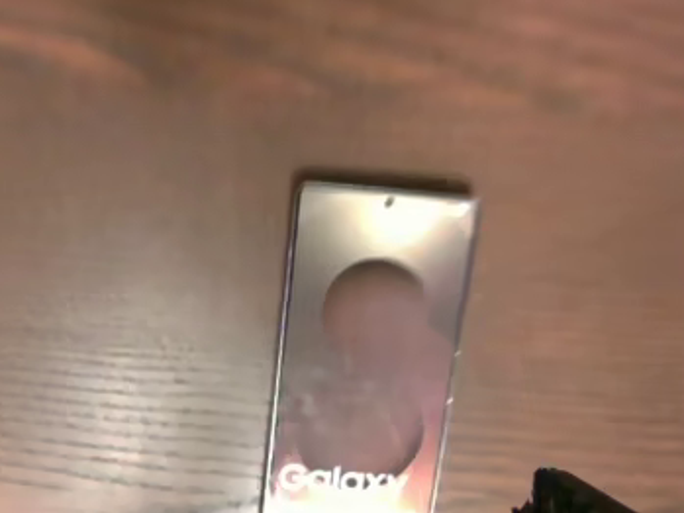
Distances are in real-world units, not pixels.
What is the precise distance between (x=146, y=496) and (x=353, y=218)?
0.15m

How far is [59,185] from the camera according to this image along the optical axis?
9.68 inches

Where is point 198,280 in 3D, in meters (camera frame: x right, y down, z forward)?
(-0.061, 0.010, 0.265)

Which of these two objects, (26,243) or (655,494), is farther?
(655,494)

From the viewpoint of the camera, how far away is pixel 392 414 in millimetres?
283

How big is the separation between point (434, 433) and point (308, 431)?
0.06 meters

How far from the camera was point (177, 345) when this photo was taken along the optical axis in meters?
0.27

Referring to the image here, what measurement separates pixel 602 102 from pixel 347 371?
15.9 cm

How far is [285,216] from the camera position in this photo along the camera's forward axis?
268 mm

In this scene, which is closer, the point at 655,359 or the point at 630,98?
the point at 630,98

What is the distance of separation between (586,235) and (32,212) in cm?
24.0

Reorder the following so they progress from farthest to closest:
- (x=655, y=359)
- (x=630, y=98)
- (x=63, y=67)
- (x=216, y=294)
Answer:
(x=655, y=359), (x=630, y=98), (x=216, y=294), (x=63, y=67)

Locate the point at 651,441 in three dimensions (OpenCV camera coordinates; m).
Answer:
(0.149, 0.090, 0.325)

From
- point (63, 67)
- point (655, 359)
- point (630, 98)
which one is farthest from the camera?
point (655, 359)

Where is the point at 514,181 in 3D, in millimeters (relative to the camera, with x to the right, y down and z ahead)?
(73, -32, 287)

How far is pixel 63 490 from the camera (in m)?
0.27

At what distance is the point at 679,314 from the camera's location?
0.32 metres

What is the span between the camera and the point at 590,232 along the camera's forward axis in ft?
0.98

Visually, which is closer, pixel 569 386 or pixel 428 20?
pixel 428 20

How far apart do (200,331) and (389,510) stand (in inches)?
4.69

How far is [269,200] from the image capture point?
0.27 m

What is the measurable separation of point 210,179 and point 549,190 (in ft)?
0.48

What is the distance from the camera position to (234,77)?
0.25 meters
